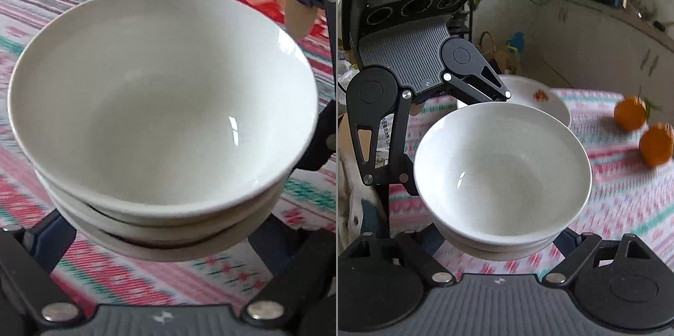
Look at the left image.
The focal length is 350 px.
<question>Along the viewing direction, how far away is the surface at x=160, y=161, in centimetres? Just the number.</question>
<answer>15.6</answer>
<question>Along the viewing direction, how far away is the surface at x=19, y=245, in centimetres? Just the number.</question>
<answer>8.9</answer>
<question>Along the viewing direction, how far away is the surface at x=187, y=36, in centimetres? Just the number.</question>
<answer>15.3</answer>
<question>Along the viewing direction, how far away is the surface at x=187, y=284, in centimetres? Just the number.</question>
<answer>20.7</answer>
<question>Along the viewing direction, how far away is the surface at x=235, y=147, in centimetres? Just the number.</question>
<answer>15.1</answer>
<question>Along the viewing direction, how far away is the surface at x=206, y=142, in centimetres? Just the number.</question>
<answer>15.6</answer>
